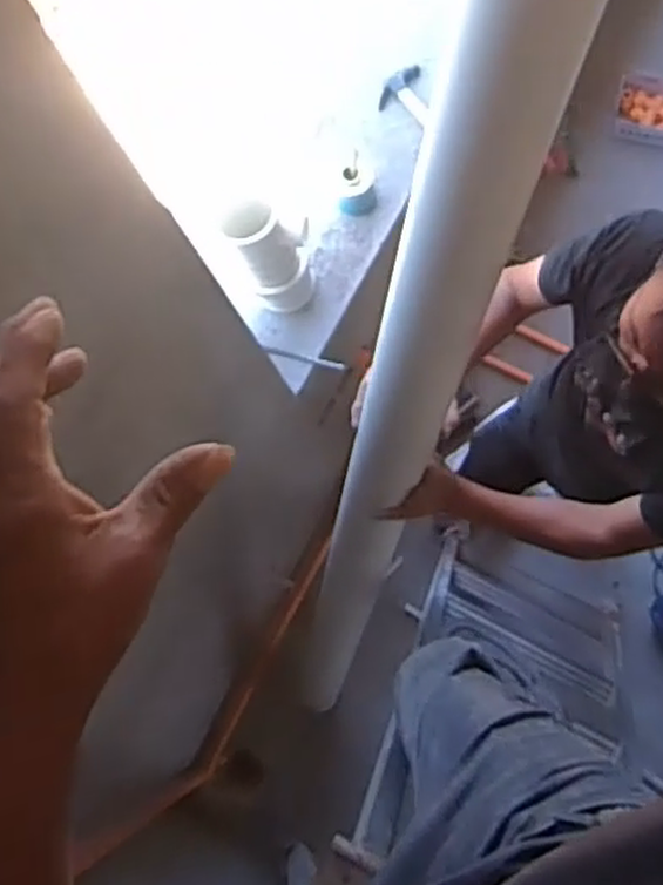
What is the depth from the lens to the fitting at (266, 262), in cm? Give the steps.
Opposite edges: (239, 198), (303, 308)
True span across the line of sight ~ 23.2 cm
Apparent span = sqrt((303 - 239)**2 + (308 - 198)**2) = 127 px
Focal length ~ 900 px
Depth = focal length * true span / apparent span = 900 * 23.2 / 127 = 164.4 cm
